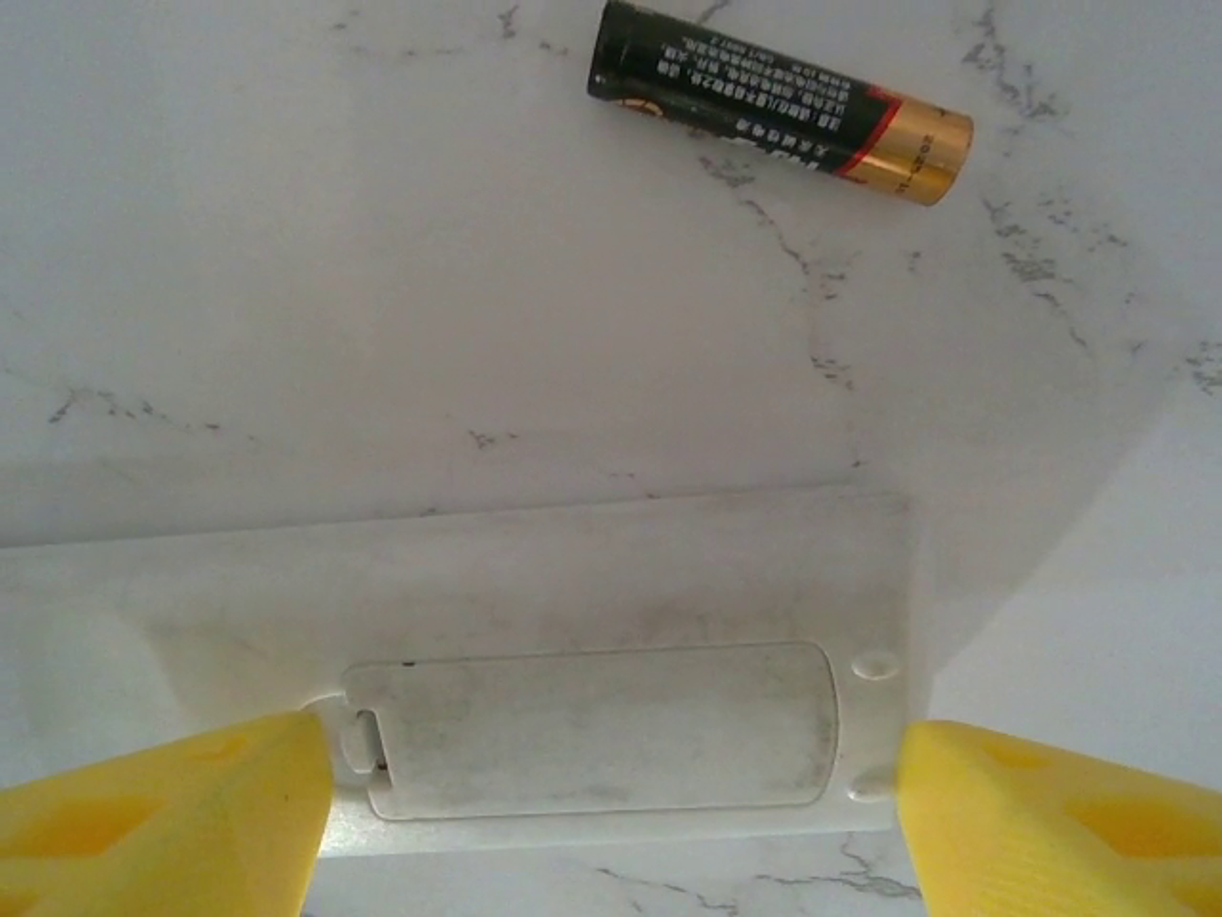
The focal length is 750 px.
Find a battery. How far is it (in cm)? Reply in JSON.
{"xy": [659, 65], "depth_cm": 8.0}
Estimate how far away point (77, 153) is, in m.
0.093
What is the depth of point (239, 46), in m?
0.089
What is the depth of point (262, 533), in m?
0.101
